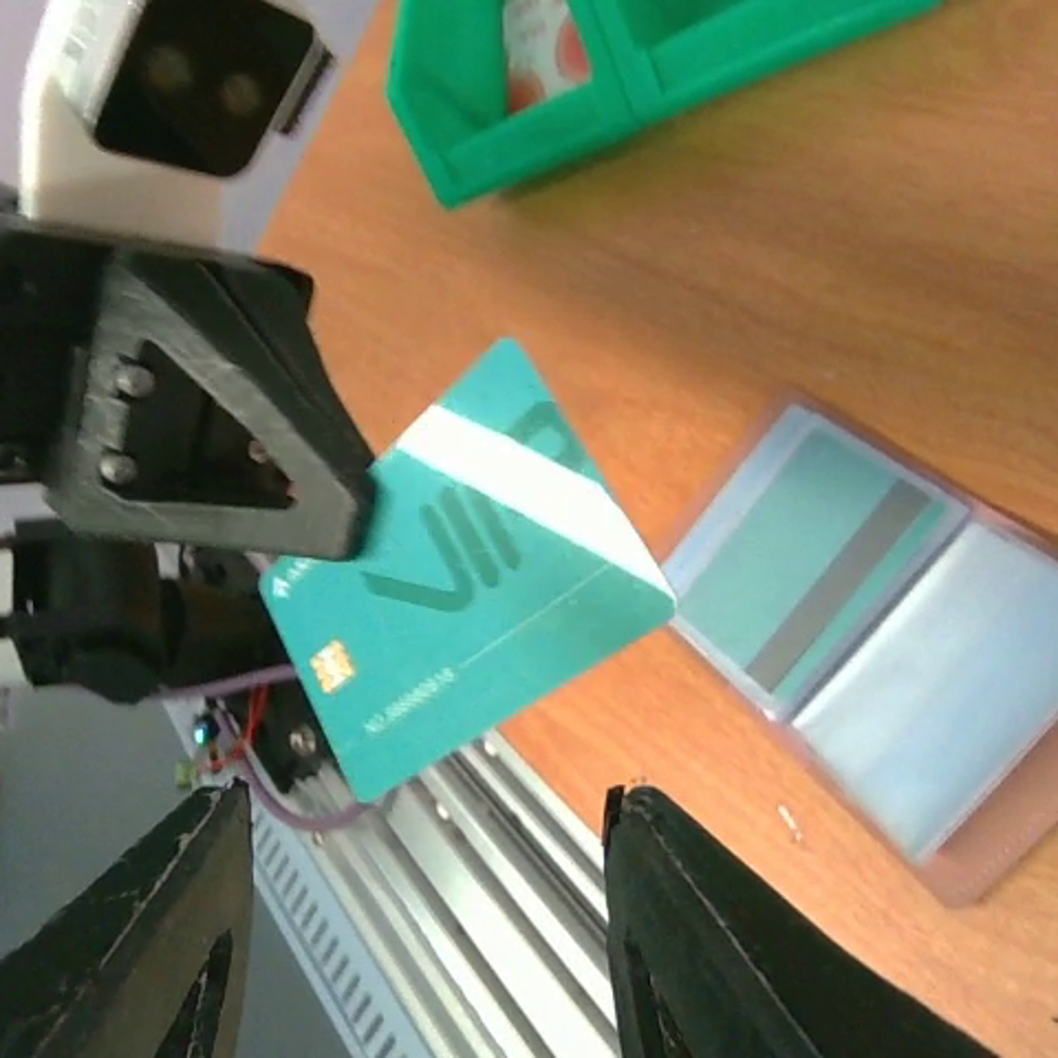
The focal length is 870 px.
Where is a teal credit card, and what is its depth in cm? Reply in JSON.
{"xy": [503, 574], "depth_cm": 14.7}
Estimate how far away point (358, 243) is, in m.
0.562
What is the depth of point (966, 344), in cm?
29.5
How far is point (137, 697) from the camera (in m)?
0.450
